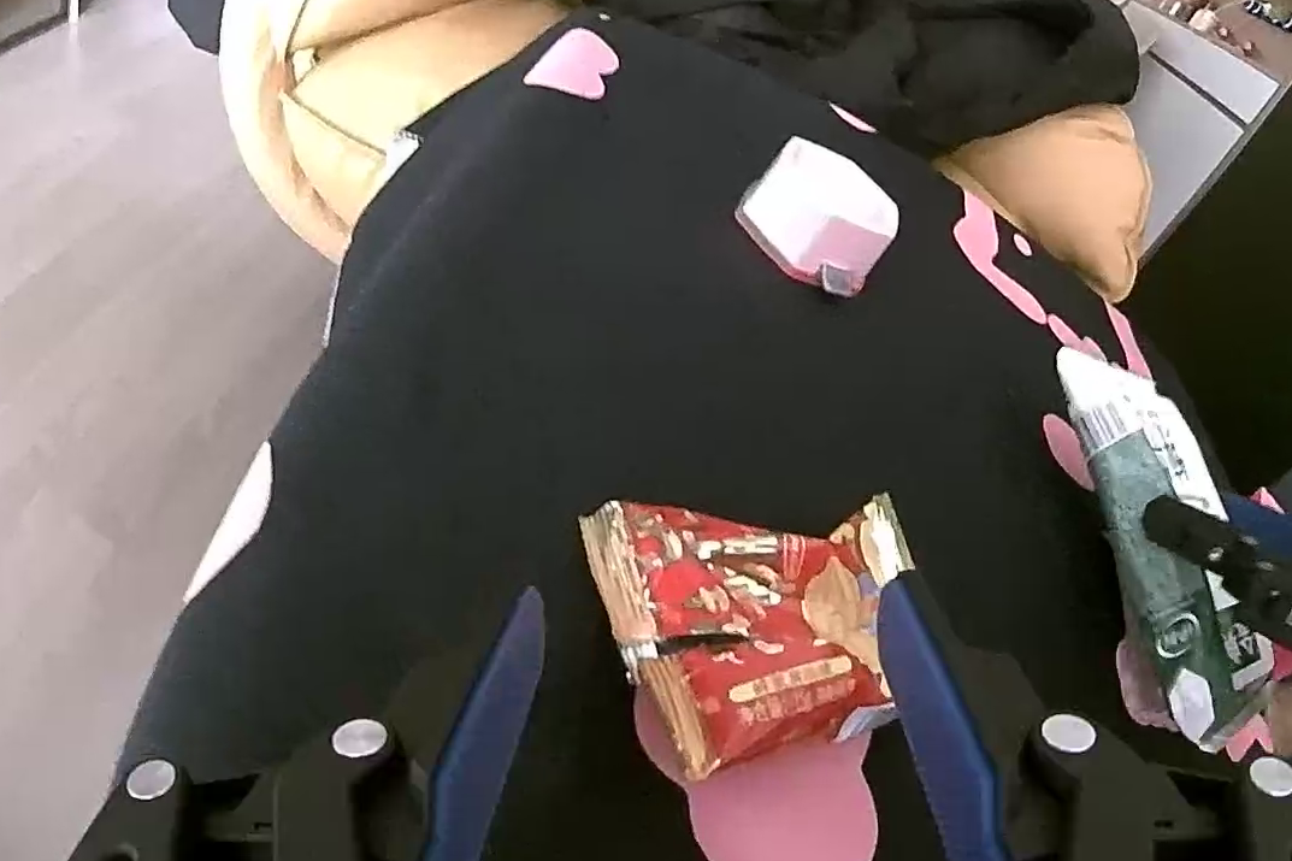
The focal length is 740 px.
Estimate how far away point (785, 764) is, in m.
0.159
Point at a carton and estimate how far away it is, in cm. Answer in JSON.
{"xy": [1132, 481], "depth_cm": 25.6}
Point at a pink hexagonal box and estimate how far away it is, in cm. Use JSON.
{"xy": [818, 212], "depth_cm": 28.0}
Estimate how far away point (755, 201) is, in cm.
29.8
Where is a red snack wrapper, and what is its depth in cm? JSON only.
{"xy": [756, 630], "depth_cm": 15.5}
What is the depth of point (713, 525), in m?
0.171
